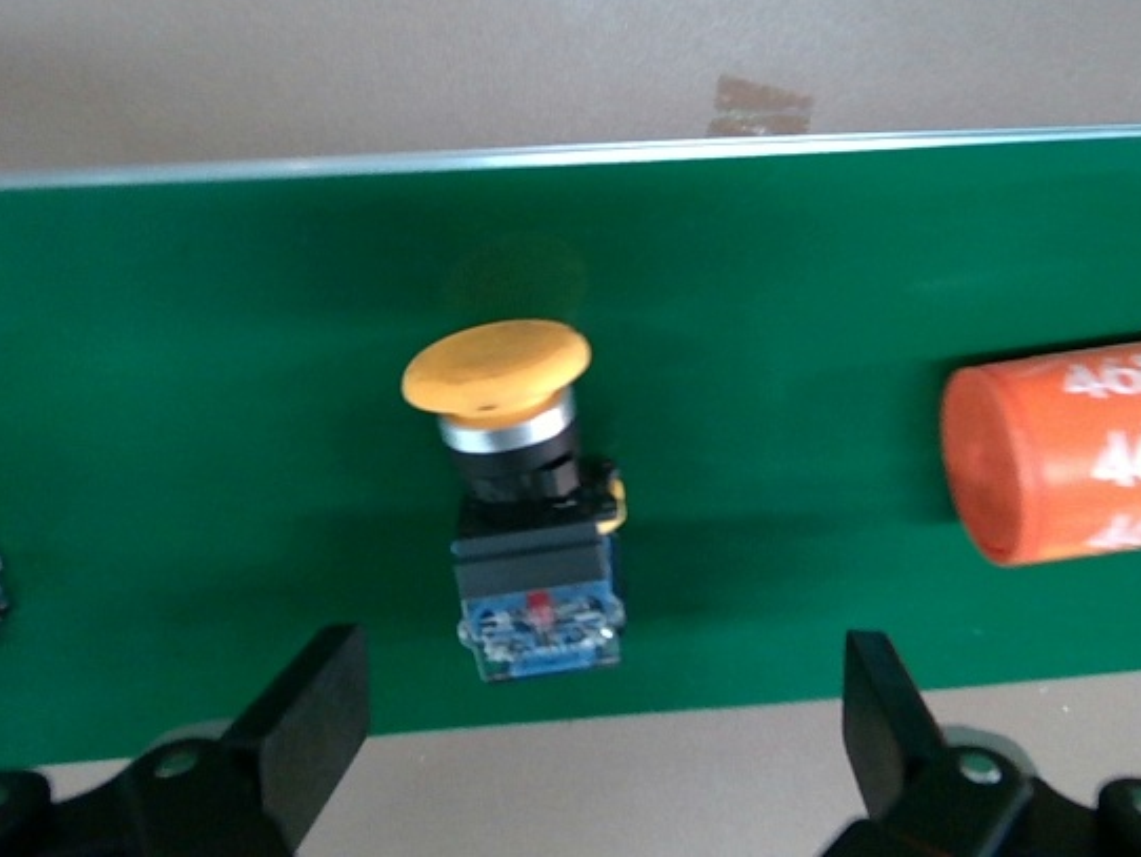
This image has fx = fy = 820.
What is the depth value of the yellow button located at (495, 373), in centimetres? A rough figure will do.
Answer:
17 centimetres
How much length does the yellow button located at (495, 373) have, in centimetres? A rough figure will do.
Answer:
4 centimetres
